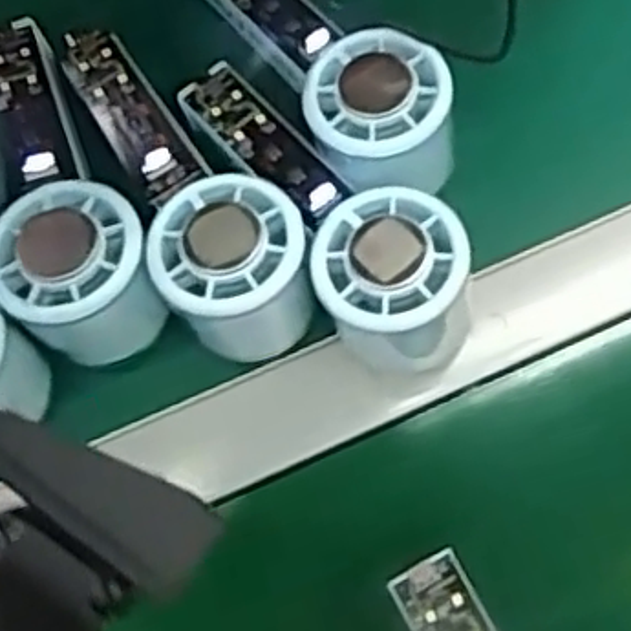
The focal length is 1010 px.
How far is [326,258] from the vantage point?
1.232 ft

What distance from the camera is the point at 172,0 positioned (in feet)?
1.498

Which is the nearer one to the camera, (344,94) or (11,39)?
(344,94)

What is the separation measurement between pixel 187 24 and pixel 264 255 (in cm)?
14.2

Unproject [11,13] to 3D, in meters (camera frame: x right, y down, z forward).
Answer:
(-0.131, -0.131, 0.449)

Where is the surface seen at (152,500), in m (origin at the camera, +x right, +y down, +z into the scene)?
(-0.045, 0.051, 0.290)

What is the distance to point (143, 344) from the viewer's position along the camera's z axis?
1.404 feet

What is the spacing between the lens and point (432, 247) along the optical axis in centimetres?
36.9

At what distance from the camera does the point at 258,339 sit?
16.42 inches

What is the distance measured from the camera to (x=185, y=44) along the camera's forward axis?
462mm

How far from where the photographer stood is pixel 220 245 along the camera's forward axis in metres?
0.376

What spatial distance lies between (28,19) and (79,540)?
26.4cm

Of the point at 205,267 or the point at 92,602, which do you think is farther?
the point at 205,267

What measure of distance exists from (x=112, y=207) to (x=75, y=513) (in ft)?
0.477

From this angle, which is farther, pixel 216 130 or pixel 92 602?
pixel 216 130

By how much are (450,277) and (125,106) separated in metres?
0.157

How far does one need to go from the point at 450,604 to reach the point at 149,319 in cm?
16.3

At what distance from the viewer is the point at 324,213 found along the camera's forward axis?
389 millimetres

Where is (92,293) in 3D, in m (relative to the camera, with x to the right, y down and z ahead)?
(-0.081, -0.008, 0.381)

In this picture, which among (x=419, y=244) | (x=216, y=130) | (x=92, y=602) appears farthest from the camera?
(x=216, y=130)

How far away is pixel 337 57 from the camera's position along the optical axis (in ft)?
1.317

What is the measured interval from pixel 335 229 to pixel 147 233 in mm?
72

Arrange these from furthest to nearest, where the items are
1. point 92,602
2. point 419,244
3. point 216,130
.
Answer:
point 216,130, point 419,244, point 92,602
